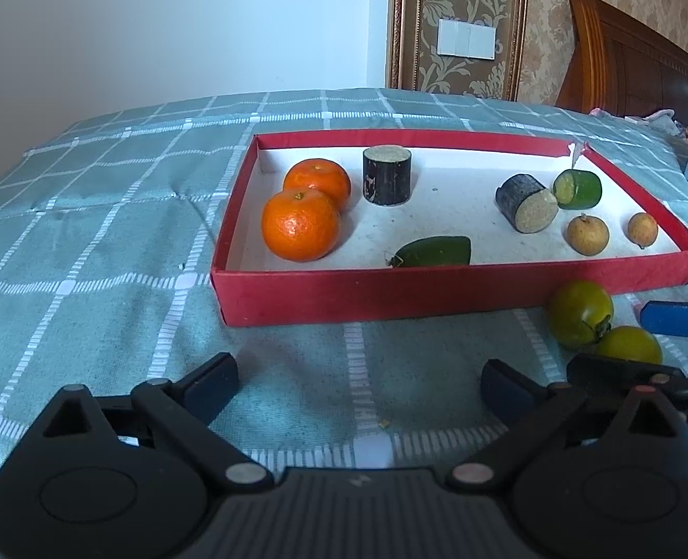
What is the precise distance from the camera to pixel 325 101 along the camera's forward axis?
51.9 cm

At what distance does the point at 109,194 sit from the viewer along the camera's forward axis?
0.962 ft

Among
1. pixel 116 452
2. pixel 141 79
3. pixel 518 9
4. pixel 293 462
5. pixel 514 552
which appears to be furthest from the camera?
pixel 518 9

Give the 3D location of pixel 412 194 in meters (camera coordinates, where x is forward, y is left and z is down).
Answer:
(0.282, -0.051, -0.064)

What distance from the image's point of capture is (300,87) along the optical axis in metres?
0.80

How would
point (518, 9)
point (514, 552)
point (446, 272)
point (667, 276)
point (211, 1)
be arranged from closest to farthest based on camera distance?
point (514, 552) → point (446, 272) → point (667, 276) → point (211, 1) → point (518, 9)

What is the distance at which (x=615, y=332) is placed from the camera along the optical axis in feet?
0.46

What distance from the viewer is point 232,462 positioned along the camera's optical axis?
0.215 feet

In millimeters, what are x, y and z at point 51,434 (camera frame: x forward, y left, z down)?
(67, 69, 37)

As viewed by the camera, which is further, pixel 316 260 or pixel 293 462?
pixel 316 260

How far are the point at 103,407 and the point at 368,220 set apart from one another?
0.20 meters

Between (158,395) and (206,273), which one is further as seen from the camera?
(206,273)

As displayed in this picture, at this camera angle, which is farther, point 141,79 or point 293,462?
point 141,79

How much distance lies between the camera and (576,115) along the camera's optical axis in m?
0.59

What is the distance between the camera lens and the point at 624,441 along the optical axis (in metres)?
0.06

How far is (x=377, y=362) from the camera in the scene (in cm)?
16.6

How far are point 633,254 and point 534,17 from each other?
990 mm

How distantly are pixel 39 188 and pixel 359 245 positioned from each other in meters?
0.36

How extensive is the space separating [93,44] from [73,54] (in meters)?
0.05

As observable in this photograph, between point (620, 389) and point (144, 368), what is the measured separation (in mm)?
195

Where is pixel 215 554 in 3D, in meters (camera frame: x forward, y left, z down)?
(0.042, 0.018, 0.038)

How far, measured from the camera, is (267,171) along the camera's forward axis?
310 millimetres

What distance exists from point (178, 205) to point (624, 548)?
0.31 m
